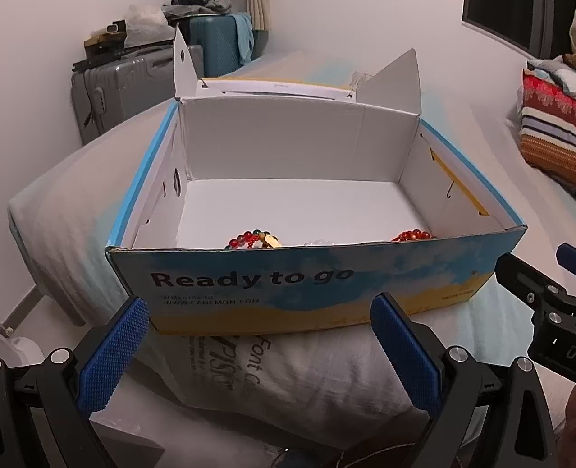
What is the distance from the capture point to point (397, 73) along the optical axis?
0.385 metres

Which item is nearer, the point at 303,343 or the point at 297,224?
the point at 303,343

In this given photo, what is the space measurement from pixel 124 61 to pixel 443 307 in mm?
886

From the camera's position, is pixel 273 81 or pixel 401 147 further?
pixel 273 81

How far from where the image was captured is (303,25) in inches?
42.68

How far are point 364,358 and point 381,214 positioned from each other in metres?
0.198

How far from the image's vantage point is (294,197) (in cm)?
36.2

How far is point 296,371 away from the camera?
233 mm

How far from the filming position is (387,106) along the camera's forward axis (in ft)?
1.401

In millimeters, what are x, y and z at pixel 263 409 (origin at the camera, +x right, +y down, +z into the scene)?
(-24, 216, 291)

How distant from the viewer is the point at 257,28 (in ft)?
3.376

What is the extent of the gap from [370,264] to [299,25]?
139.0cm

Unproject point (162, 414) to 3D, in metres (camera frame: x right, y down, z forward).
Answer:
(-0.318, 0.491, 0.571)

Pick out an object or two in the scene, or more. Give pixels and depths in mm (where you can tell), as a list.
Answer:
- red bead bracelet (414, 236)
- white pillow (261, 373): 242 mm
- pale bead bracelet (317, 244)
- multicoloured bead bracelet (254, 239)
- open cardboard box (306, 283): 173 mm

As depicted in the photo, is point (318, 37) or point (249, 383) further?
point (318, 37)

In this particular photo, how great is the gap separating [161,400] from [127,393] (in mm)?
105

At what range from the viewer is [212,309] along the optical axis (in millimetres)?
183

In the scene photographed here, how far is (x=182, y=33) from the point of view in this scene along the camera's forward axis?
0.811m
